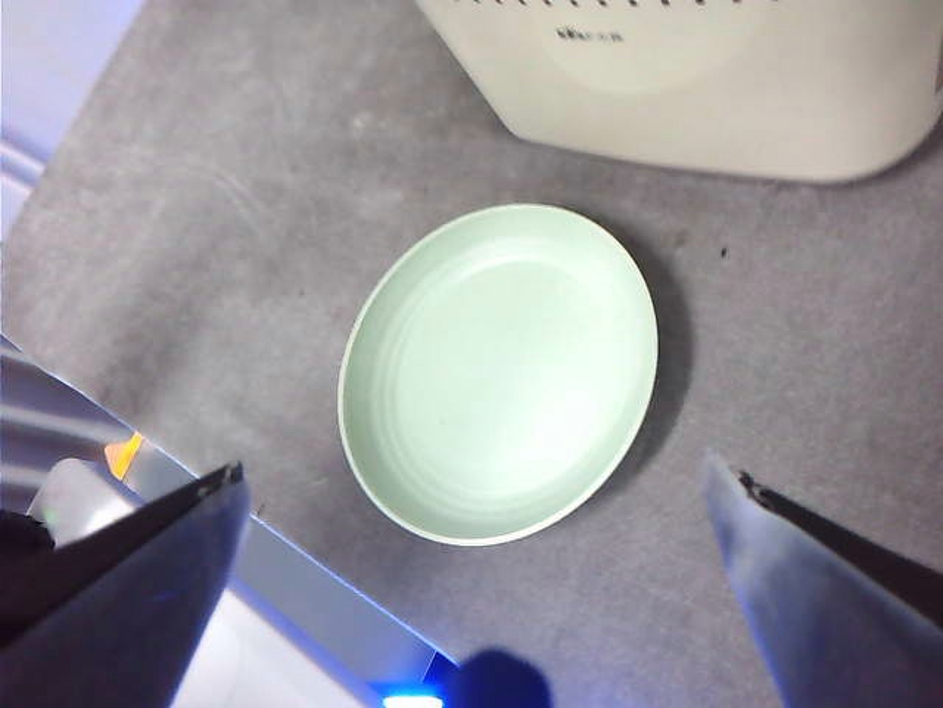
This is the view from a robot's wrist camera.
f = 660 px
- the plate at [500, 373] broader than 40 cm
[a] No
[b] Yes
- [a] No
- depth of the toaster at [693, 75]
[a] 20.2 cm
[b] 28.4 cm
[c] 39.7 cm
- [b] 28.4 cm
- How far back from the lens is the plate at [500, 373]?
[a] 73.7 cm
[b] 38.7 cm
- [b] 38.7 cm
